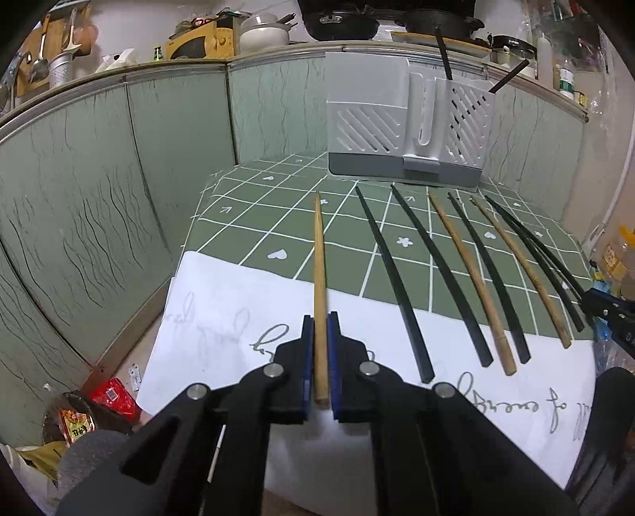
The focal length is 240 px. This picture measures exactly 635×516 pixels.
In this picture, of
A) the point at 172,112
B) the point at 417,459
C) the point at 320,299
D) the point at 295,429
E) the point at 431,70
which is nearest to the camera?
the point at 417,459

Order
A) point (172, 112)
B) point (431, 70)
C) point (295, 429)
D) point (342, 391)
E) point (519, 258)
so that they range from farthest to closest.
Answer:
point (172, 112) → point (431, 70) → point (519, 258) → point (295, 429) → point (342, 391)

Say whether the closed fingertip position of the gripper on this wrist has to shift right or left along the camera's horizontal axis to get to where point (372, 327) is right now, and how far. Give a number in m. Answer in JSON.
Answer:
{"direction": "right", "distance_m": 0.033}

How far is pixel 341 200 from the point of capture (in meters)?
0.272

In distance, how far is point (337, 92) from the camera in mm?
262

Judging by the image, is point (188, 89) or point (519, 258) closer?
point (519, 258)

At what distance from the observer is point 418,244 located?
8.06 inches

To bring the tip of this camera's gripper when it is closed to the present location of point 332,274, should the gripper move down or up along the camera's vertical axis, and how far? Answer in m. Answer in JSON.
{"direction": "up", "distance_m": 0.027}

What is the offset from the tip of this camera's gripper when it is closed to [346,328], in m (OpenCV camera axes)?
(0.017, 0.003, 0.011)

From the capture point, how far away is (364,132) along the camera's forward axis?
27.8 centimetres

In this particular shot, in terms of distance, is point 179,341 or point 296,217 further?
point 296,217

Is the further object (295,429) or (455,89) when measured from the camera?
(455,89)

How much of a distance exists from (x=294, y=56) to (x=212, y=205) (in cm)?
70.1

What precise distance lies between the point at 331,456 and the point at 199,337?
104mm

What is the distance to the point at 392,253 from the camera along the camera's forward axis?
0.196 metres

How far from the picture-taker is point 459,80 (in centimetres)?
21.0

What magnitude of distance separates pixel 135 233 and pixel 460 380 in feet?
2.496

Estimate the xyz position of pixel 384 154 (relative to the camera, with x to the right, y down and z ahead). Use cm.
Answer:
(8.9, -14.7, 29.6)

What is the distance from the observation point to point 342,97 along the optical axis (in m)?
0.265

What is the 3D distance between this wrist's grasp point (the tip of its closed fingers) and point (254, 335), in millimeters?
38

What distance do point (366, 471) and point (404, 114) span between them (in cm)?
34.6

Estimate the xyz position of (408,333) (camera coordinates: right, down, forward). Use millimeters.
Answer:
(54, 42, 136)

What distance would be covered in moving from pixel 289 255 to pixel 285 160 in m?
0.272

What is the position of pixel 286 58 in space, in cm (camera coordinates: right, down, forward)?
(-10.5, -69.3, 60.2)

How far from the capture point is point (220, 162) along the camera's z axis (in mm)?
838

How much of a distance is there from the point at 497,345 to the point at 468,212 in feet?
0.634

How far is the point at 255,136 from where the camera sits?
0.830m
